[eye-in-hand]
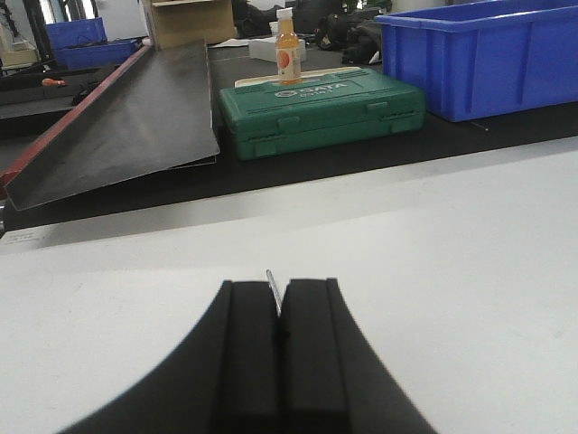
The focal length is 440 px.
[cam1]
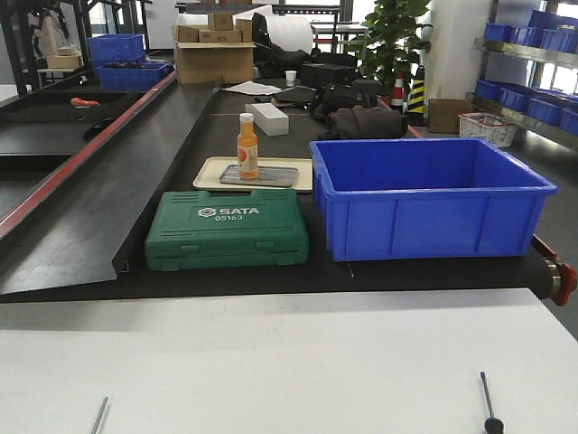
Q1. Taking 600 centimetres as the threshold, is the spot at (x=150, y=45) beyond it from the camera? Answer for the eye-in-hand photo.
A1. no

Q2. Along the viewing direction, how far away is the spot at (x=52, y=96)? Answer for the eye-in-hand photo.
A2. ~220.2 centimetres

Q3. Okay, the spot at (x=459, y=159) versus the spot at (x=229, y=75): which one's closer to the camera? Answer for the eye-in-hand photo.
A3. the spot at (x=459, y=159)

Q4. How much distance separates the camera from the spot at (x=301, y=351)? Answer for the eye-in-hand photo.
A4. ~8.7 centimetres

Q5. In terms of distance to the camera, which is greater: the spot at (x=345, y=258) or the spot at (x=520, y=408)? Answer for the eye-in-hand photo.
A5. the spot at (x=345, y=258)

